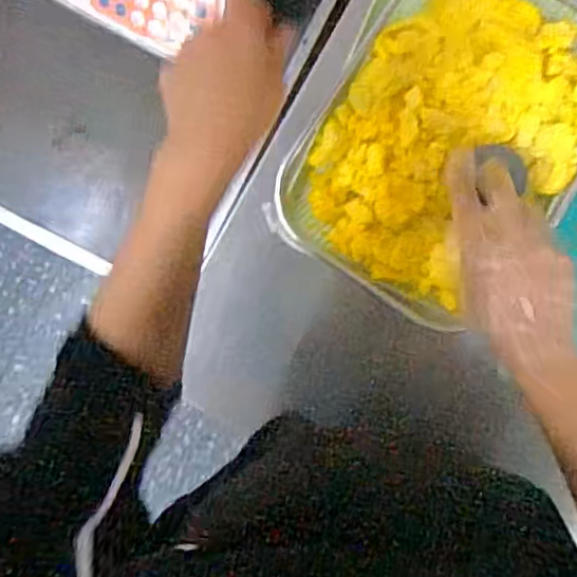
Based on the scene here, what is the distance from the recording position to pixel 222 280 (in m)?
0.630

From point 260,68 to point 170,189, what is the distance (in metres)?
0.094

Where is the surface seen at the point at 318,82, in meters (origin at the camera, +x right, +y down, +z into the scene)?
(0.028, -0.189, 0.589)

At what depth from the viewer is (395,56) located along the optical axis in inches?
20.18

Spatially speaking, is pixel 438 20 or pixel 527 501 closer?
pixel 527 501

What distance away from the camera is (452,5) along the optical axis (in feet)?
1.723

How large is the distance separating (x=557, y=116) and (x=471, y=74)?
0.082 metres

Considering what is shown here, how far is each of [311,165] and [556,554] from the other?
33.6cm

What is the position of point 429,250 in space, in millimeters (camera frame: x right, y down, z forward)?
(121, -33, 558)

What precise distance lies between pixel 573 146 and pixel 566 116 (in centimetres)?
3.2

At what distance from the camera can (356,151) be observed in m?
0.559

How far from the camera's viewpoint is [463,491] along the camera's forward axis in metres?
0.447

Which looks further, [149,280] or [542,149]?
[542,149]

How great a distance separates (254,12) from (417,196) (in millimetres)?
234

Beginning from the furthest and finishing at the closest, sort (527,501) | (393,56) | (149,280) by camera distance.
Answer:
(393,56) > (527,501) > (149,280)

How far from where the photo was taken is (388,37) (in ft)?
1.680

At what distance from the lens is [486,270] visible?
0.453m

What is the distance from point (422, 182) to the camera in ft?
1.811

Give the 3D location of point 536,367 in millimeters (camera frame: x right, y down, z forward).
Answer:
(165, 51, 438)

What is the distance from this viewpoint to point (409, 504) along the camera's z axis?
445 millimetres

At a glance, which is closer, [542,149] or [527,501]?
[527,501]

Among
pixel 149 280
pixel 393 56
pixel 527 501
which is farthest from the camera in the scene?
pixel 393 56

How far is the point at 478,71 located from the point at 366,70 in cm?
9.7
